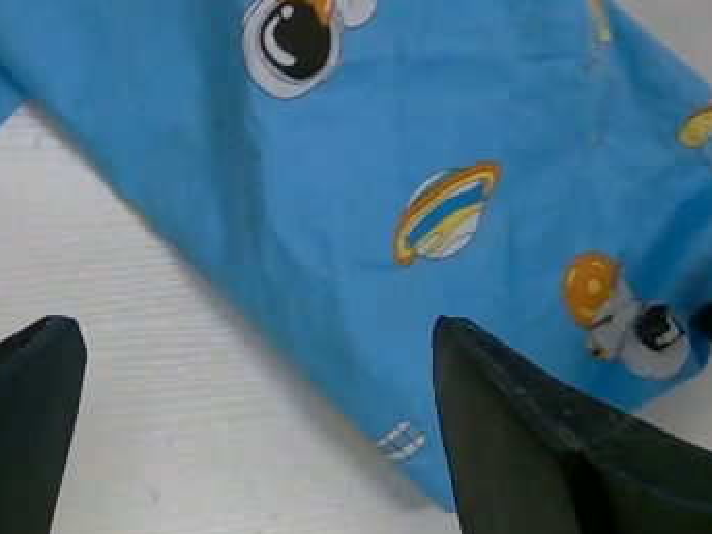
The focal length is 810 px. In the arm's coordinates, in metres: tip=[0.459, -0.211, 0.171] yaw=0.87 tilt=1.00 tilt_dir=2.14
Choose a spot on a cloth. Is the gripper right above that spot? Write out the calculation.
Cloth: at (303, 15)
Going straight down, the gripper lands at: (94, 306)
Gap right in the picture ≈ 0.061 m
Gap up in the picture ≈ 0.098 m
Picture right, in the arm's axes = (cos(yaw), sin(yaw)) = (cos(0.87), sin(0.87)) = (0.645, 0.764)
Picture up, in the arm's axes = (-sin(yaw), cos(yaw)) = (-0.764, 0.645)
Move = gap right · picture right + gap up · picture up = 0.061 · (0.645, 0.764) + 0.098 · (-0.764, 0.645) = (-0.036, 0.110) m
New position = tip + move = (0.459, -0.211) + (-0.036, 0.110) = (0.423, -0.101) m
Distance to move = √((-0.036)² + 0.110²) = 0.116 m
Lined up (within 0.02 m)? 0.116 ≥ 0.02, so no
